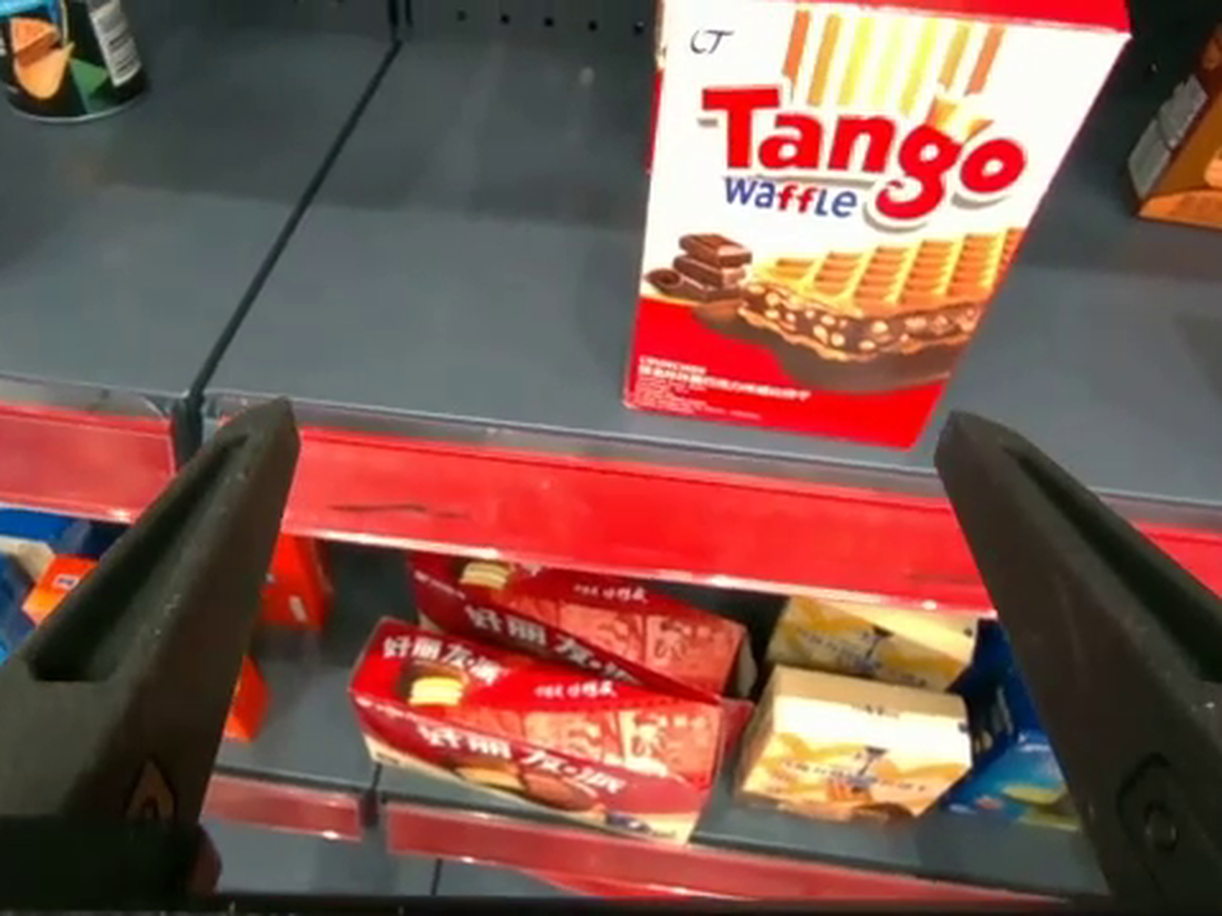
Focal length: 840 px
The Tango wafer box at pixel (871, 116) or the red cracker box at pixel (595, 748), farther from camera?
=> The red cracker box.
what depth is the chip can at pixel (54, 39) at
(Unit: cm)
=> 38.1 cm.
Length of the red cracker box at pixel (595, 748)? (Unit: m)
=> 0.247 m.
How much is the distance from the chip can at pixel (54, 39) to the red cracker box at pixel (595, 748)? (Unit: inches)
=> 19.2 in.
